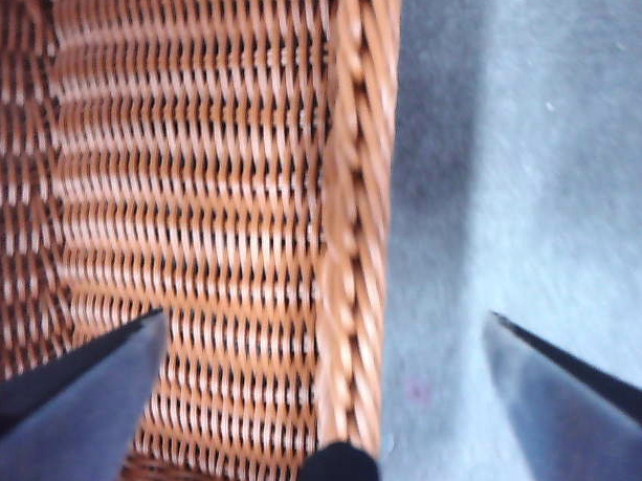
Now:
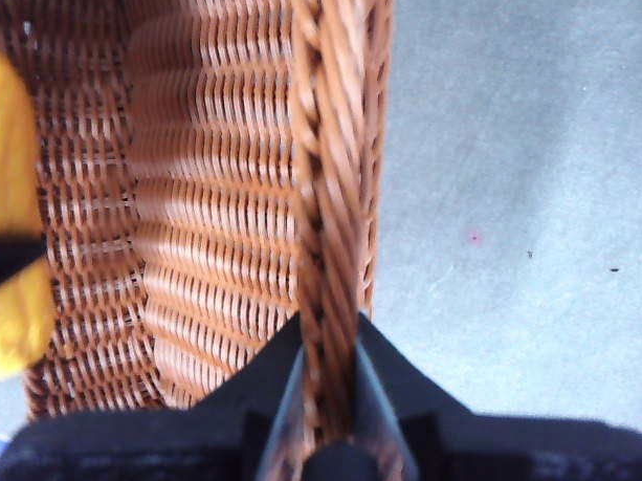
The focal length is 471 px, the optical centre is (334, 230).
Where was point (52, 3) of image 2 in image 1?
out of view
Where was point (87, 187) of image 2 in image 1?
out of view
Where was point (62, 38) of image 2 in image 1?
out of view
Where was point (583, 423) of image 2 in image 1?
on the gripper
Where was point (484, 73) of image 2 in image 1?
hidden
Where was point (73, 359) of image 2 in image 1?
out of view
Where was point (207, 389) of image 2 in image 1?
out of view
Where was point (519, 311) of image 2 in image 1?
out of view
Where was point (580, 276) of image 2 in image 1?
hidden
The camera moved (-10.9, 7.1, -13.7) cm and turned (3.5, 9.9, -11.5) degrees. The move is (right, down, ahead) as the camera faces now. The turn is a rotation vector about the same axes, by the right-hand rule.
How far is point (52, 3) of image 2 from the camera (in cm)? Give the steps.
In image 1: out of view, so can't triangulate
Depth by eye ≈ 23.0 cm
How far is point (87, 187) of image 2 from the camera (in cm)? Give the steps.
In image 1: out of view, so can't triangulate
Depth by eye ≈ 24.7 cm
